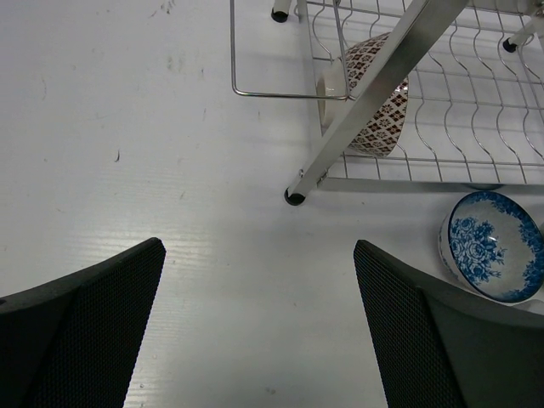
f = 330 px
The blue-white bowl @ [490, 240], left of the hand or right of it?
right
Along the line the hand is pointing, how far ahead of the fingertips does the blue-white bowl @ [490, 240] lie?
about 13.8cm
